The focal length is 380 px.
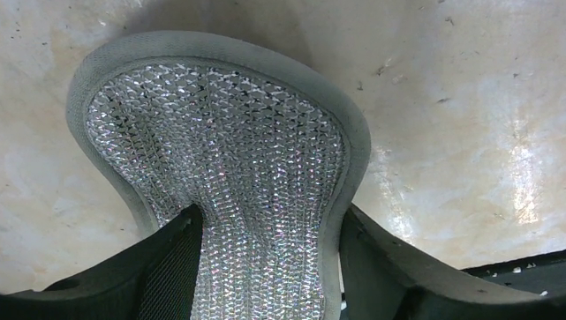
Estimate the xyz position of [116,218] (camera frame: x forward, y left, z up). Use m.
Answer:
(0.166, 0.073, -0.026)

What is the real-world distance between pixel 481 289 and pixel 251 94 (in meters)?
0.071

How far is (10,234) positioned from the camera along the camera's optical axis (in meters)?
0.176

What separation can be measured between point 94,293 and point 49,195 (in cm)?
12.1

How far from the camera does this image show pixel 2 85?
127 millimetres

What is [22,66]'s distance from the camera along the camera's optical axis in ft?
0.400

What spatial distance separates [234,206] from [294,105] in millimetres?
46

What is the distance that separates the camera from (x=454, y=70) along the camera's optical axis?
118 mm

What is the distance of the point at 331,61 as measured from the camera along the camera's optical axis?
0.386ft

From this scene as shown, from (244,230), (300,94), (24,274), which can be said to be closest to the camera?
(300,94)

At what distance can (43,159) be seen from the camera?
14.6cm

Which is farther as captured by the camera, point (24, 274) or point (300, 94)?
point (24, 274)

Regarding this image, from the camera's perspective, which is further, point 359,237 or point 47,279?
point 47,279

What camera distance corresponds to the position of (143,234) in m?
0.150

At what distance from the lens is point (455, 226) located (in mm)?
161

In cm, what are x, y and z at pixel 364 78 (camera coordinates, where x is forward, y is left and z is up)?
(12.1, -2.5, 2.6)

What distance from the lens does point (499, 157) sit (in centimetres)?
13.8

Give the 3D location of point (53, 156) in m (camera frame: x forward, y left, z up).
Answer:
(0.145, 0.090, 0.001)

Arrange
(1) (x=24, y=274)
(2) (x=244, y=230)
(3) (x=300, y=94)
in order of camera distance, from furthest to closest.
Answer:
(1) (x=24, y=274) → (2) (x=244, y=230) → (3) (x=300, y=94)

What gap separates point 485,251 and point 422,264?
0.096 meters

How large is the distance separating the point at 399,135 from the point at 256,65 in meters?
0.060

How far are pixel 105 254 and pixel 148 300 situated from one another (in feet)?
0.390

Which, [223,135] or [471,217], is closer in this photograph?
[223,135]
